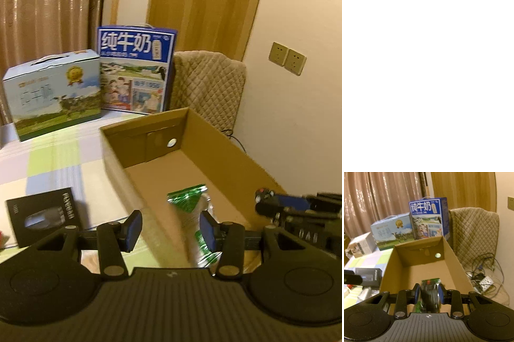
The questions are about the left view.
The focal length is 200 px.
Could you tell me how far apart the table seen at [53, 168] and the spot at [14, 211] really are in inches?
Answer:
roughly 7.9 in
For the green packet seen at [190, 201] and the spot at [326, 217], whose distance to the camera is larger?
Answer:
the green packet seen at [190, 201]
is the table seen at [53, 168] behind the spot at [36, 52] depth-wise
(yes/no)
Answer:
no
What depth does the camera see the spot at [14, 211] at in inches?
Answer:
roughly 9.0 in
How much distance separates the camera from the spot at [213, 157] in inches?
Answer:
roughly 16.7 in
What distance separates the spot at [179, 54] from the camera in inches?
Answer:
roughly 23.5 in
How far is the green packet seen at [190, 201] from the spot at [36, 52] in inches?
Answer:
roughly 56.0 in
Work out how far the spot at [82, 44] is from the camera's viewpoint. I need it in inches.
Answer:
roughly 39.9 in
